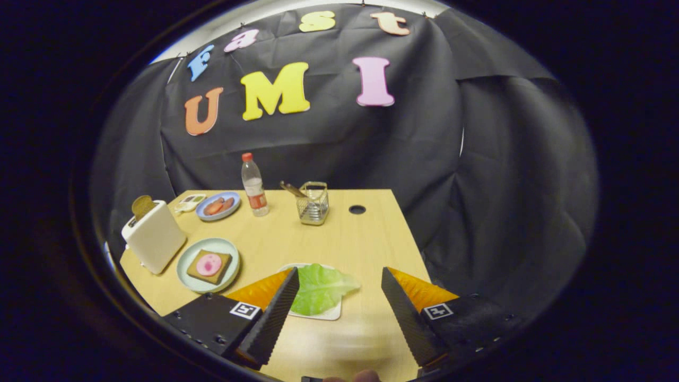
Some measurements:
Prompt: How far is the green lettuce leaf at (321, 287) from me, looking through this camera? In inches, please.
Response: 10.6

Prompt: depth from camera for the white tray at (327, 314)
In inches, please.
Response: 8.5

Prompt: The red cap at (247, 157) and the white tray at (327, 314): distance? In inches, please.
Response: 20.2

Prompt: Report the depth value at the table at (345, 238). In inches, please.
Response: 17.0

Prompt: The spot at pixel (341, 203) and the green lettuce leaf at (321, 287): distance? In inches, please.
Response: 15.2

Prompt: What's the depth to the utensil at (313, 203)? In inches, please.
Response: 19.0

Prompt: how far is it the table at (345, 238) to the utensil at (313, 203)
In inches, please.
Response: 5.7

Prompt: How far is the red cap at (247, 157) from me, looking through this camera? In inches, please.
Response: 17.9

